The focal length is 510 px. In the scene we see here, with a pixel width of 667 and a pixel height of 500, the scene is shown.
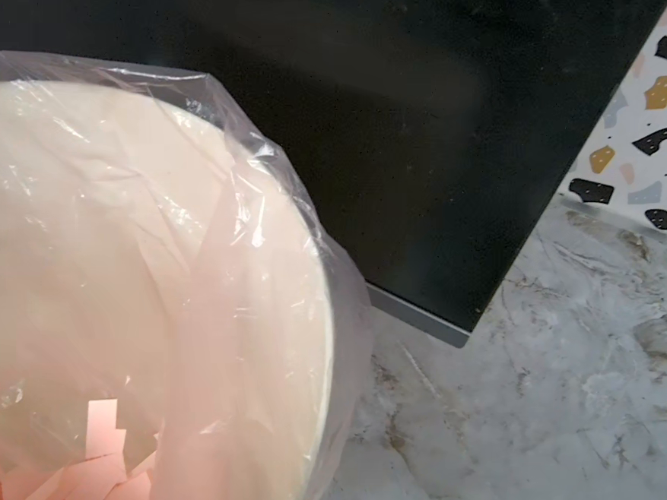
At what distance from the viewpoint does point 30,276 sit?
11.90 inches

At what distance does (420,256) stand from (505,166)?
7.2 cm

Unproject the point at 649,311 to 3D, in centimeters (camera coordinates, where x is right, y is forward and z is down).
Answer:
(37.4, 61.0, 6.8)

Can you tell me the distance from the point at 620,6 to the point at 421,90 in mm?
84

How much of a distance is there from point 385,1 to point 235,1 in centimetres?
8.1

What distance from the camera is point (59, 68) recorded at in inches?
9.84

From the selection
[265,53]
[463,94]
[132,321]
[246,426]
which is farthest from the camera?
[132,321]

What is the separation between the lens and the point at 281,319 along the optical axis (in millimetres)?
207

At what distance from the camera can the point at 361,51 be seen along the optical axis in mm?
248

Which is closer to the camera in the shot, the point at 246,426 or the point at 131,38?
the point at 246,426

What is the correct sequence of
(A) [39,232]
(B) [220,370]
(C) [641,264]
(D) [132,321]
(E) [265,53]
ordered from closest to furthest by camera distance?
(B) [220,370] < (E) [265,53] < (A) [39,232] < (D) [132,321] < (C) [641,264]

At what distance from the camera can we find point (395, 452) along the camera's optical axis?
47.2cm

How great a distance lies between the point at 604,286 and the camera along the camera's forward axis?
24.45 inches

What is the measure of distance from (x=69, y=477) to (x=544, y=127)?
1.140 feet

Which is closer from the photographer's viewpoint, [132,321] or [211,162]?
[211,162]

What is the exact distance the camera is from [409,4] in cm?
22.8

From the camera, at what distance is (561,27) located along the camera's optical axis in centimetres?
20.9

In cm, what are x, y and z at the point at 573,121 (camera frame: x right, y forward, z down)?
(10.5, 22.7, -5.3)

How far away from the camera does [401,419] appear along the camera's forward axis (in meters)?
0.491

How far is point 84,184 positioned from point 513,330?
45.7cm

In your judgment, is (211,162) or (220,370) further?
(211,162)

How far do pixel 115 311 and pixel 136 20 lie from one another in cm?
17.2

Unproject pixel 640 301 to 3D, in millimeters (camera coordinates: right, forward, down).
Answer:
(365, 616, 57)
